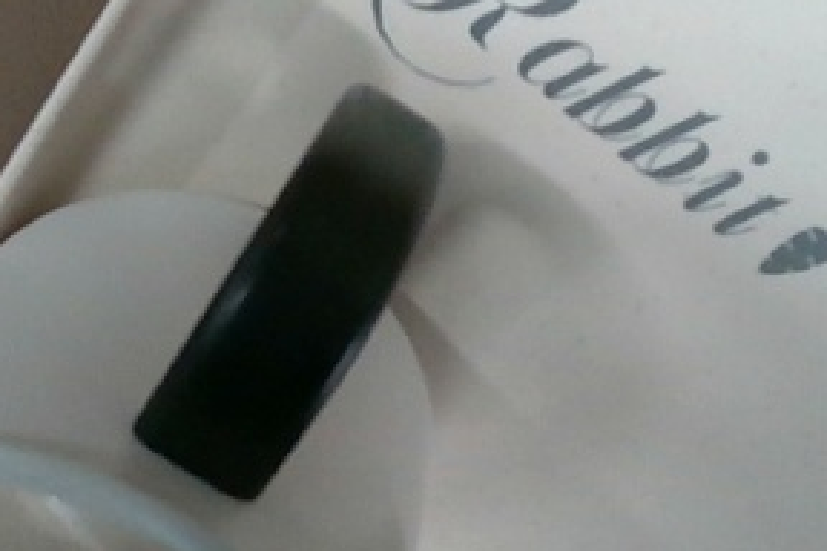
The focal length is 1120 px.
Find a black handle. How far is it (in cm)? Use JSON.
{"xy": [274, 345], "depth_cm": 11.5}
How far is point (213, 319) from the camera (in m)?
0.115
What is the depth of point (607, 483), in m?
0.205
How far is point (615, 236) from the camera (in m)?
0.185
